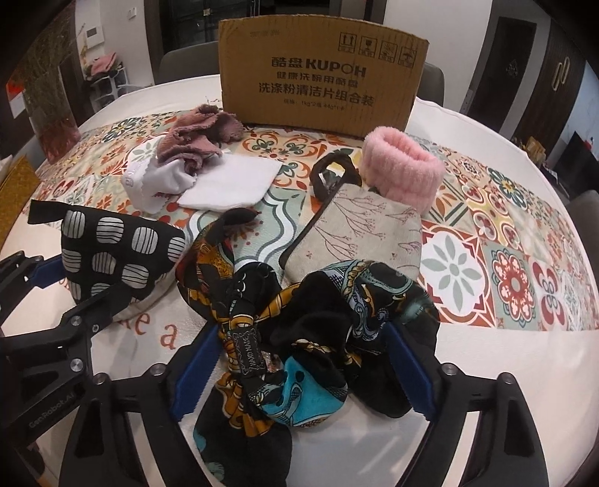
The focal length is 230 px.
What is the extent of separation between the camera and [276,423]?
0.09 meters

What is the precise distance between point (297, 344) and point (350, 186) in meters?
0.14

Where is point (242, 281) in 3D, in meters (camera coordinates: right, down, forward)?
(-0.031, 0.012, 0.117)

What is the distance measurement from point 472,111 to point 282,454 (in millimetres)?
3904

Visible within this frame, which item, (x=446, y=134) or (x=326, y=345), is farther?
(x=446, y=134)

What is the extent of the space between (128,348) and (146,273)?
0.189 ft

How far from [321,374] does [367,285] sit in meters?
0.05

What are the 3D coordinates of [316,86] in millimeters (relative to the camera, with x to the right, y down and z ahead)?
(15, -191, 205)

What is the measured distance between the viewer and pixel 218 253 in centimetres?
13.7

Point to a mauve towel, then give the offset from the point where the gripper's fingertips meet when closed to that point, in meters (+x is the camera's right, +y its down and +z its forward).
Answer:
(195,138), offset (-0.117, -0.166, 0.076)

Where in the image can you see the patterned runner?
(486, 262)

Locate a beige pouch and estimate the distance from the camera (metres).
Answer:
(359, 232), 0.161 metres

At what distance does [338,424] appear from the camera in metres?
0.11

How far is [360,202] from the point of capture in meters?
0.18

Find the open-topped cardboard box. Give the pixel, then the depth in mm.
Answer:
(321, 82), 200 mm

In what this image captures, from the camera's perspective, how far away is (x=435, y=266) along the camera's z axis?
0.542 ft

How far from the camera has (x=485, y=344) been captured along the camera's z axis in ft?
0.43

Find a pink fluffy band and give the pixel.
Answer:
(403, 168)

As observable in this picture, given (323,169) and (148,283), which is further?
(323,169)

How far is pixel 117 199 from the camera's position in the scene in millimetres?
189

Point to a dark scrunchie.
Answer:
(330, 168)

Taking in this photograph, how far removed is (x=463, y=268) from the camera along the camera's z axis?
166 mm

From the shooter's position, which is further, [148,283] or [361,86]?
[361,86]
